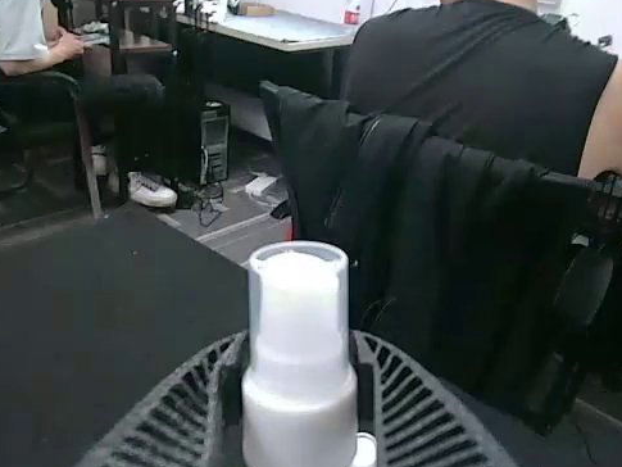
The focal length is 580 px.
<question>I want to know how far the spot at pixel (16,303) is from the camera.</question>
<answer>573mm.</answer>
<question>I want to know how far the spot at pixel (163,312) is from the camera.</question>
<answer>578mm.</answer>
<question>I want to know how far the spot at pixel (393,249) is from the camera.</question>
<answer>690mm.</answer>
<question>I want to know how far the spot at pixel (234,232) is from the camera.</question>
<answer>1989mm.</answer>
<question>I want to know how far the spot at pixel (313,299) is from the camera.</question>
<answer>109mm.</answer>
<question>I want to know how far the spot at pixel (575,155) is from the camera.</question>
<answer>648mm.</answer>
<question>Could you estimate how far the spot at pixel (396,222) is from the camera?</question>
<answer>673mm.</answer>
